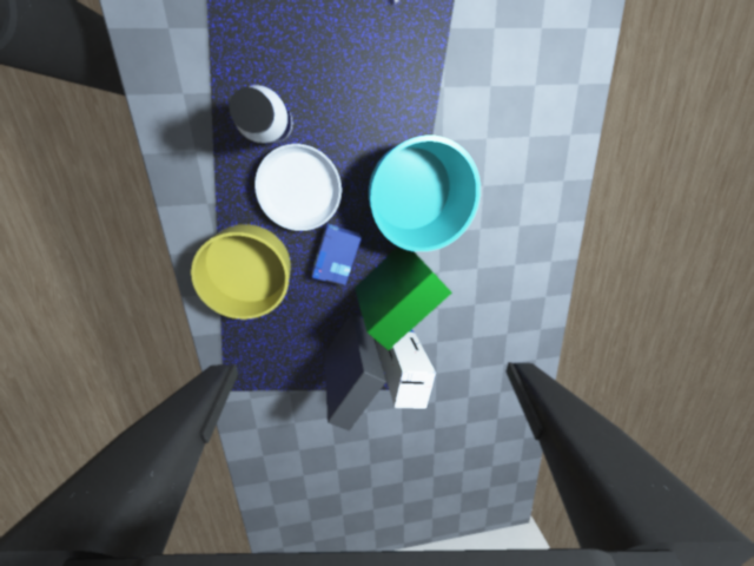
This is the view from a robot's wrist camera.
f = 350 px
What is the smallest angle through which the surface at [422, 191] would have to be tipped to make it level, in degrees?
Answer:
0
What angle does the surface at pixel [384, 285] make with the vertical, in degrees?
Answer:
0
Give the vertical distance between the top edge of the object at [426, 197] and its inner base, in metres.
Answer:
0.062
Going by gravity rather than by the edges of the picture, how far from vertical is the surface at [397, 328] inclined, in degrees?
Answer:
90
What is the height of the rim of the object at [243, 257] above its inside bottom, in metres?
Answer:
0.040
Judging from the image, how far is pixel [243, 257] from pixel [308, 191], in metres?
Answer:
0.109
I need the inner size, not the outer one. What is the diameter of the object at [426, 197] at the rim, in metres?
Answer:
0.107
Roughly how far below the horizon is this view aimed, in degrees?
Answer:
67
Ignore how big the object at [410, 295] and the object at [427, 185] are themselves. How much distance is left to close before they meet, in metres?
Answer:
0.005
